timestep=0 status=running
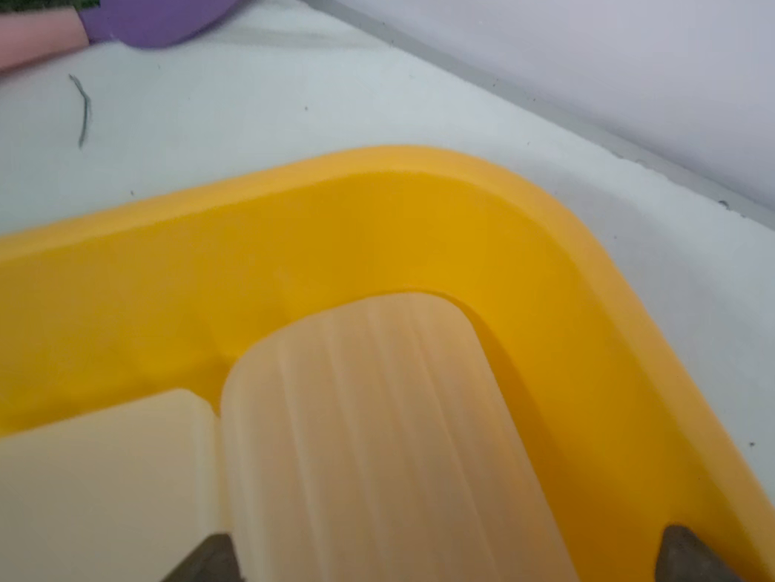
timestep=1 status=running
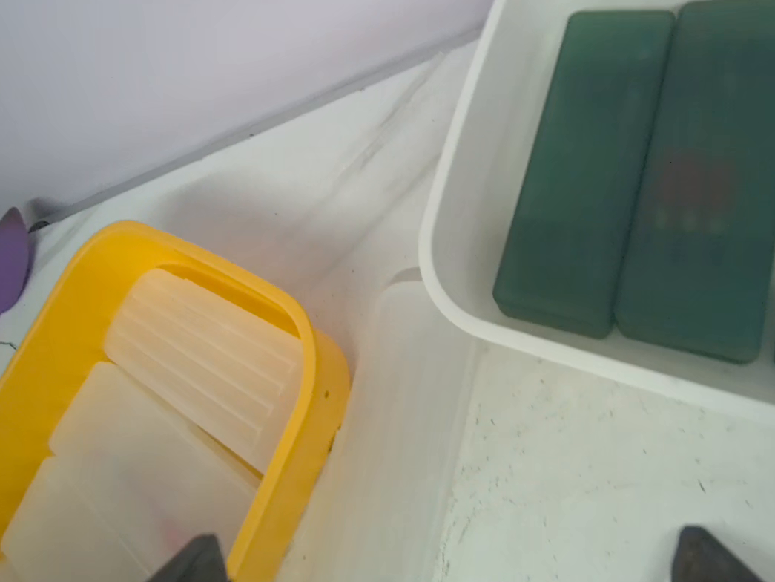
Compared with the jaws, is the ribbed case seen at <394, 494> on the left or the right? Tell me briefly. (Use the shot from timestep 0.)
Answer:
From what I can see, left.
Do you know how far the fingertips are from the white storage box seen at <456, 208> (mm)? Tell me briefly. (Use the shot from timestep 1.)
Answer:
Around 209 millimeters, I'd say.
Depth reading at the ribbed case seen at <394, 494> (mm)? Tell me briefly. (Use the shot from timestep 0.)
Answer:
About 131 millimeters from the camera.
